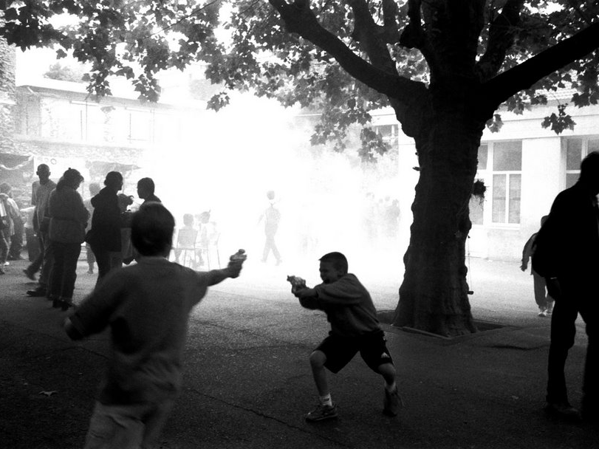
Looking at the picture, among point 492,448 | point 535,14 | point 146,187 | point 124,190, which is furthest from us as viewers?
point 124,190

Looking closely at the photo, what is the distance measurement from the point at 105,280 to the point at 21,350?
5.15m

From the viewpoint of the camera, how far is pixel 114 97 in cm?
4197

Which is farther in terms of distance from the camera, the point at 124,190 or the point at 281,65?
the point at 124,190

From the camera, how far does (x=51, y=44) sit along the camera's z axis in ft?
41.1

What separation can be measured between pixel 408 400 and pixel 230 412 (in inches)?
60.5

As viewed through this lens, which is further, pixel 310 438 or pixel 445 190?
pixel 445 190

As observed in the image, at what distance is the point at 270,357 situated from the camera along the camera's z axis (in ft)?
24.2

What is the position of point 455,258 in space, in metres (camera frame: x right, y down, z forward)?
(1.99, 0.44, 8.87)

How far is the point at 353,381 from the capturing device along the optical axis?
6.41 meters

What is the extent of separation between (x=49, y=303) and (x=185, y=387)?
212 inches

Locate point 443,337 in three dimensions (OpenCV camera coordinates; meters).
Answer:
(1.77, 1.39, 8.56)

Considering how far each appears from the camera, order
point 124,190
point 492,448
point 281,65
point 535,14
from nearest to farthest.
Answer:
point 492,448
point 535,14
point 281,65
point 124,190

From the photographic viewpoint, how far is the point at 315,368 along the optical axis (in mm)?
5049

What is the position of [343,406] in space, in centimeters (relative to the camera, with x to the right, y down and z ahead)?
(36, 148, 563)

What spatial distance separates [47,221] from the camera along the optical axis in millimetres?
11010

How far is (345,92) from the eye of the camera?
15.2 m

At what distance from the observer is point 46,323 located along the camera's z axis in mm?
8886

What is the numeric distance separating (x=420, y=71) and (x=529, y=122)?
9.53m

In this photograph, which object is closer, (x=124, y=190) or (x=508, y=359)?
(x=508, y=359)

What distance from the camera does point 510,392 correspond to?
6.22 m

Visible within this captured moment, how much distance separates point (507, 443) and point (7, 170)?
27.3 metres

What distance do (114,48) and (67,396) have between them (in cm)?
974
